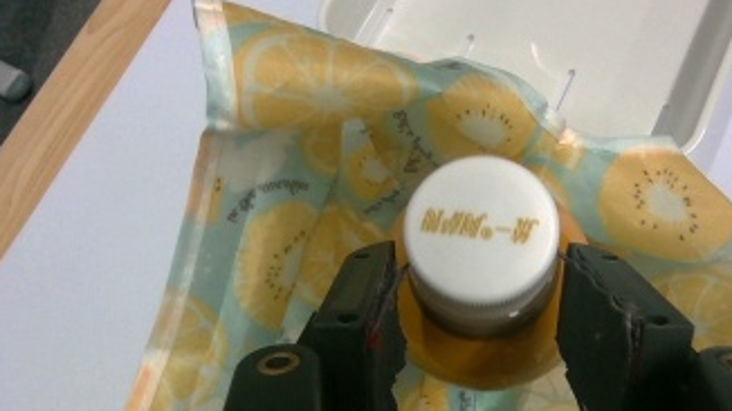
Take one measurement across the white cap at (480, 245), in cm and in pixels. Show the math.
Actual size ≈ 2.4 cm
Opposite edges: (405, 245), (557, 245)
Size in pixels = 557 - 405 = 152 px
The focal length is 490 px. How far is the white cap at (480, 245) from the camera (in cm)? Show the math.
Distance from the camera = focal length · actual size / size in pixels = 490 · 2.4 / 152 = 7.7 cm
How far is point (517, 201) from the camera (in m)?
0.078
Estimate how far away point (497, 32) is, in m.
0.290
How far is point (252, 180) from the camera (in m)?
0.170
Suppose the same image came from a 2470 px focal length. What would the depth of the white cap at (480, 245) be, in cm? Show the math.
Distance from the camera = focal length · actual size / size in pixels = 2470 · 2.4 / 152 = 39.0 cm
